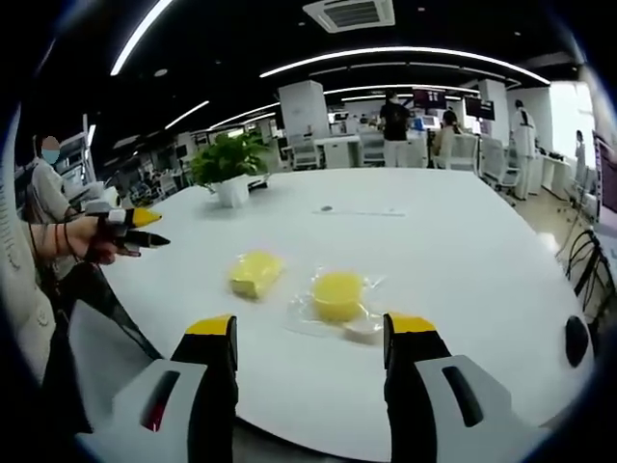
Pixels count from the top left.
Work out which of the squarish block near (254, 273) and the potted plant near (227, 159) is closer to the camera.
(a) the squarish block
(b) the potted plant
(a)
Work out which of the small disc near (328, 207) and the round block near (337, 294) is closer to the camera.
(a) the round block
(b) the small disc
(a)
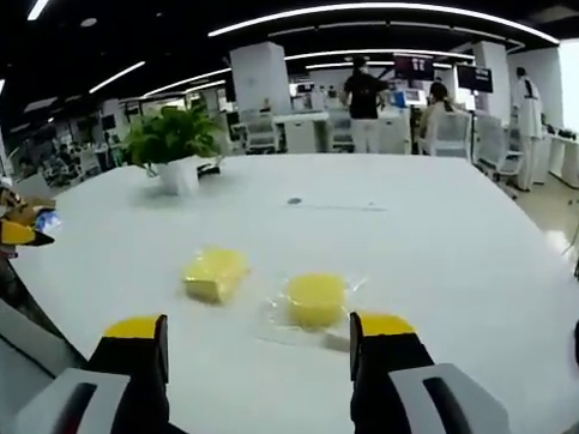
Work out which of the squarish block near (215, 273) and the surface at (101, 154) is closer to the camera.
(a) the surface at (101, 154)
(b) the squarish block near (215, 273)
(b)
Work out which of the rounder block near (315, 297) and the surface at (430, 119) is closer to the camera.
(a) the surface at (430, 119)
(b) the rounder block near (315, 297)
(b)
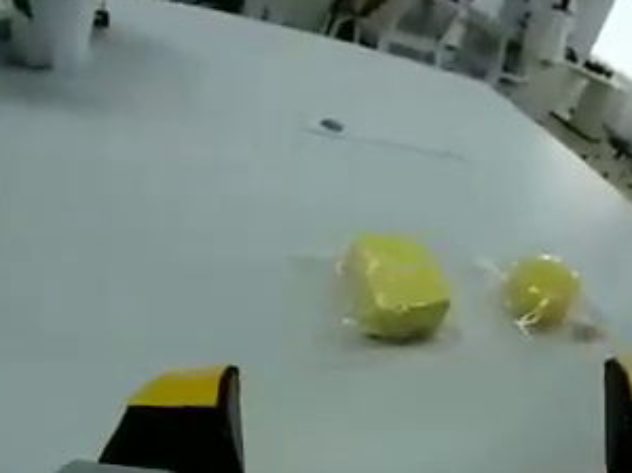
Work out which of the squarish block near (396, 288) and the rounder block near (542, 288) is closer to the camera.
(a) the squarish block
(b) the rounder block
(a)
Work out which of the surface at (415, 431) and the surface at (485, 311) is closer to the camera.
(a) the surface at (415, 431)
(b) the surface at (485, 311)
(a)
